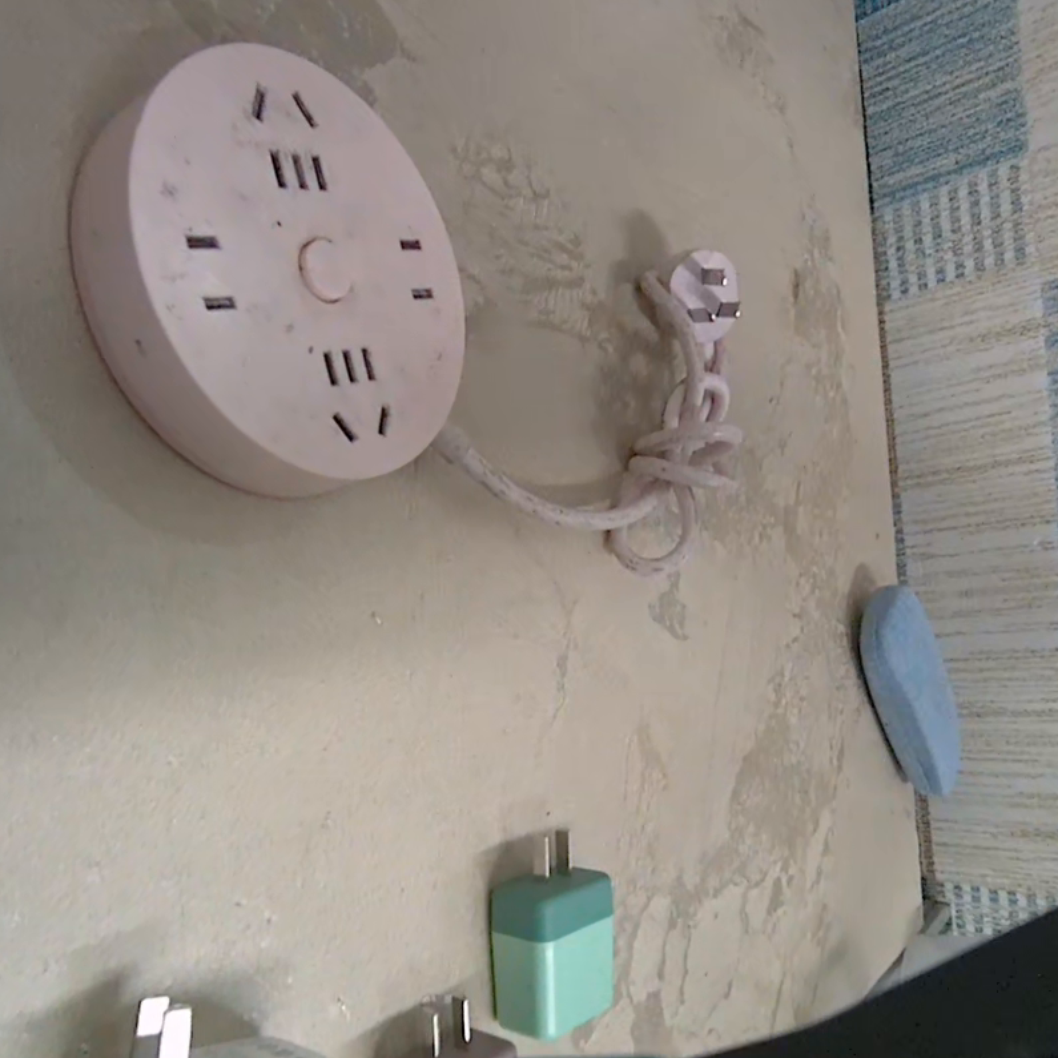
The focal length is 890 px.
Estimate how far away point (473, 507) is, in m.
0.295
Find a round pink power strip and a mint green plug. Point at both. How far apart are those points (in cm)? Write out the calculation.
Round pink power strip: at (261, 252), depth ≈ 21.0 cm
Mint green plug: at (546, 910), depth ≈ 29.6 cm
Offset across the image ≈ 17.9 cm
Depth offset = 29.6 − 21.0 = 8.6 cm
Distance = √(offset across the image² + depth offset²) = √(17.9² + 8.6²) = 19.9 cm
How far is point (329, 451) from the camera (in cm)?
22.2
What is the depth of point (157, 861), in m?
0.214
